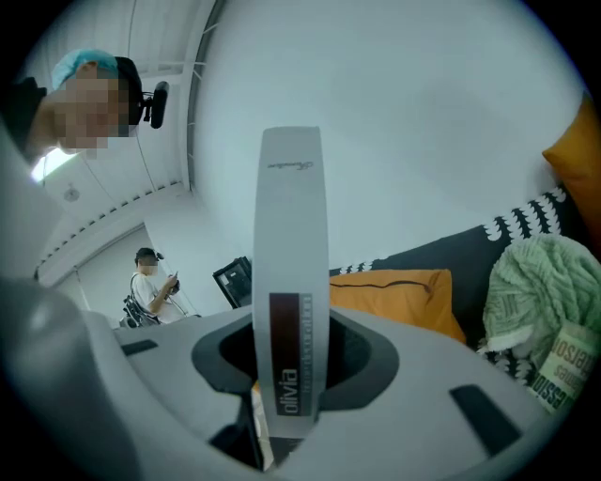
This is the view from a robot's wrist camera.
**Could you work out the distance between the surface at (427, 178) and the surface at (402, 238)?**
0.220 m.

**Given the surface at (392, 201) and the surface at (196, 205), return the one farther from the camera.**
The surface at (196, 205).

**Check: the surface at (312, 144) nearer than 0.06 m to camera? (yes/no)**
No.

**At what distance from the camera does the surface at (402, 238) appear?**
0.448 m.

